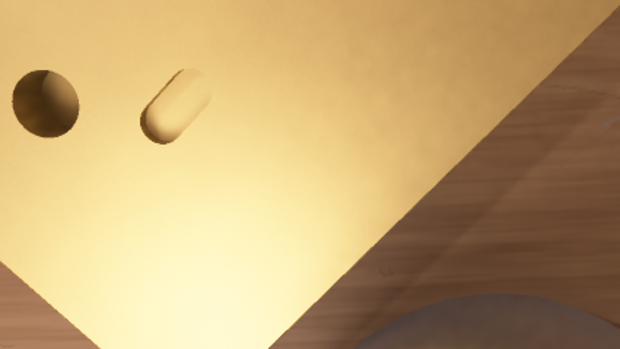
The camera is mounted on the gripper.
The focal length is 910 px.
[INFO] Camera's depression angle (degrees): 77
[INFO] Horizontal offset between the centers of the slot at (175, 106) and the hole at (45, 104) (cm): 3.7
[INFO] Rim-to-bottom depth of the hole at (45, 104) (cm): 2.1
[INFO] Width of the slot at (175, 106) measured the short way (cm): 1.2
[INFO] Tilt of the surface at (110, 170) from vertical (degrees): 90
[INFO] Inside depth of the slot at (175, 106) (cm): 0.6
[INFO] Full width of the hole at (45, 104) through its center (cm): 1.9
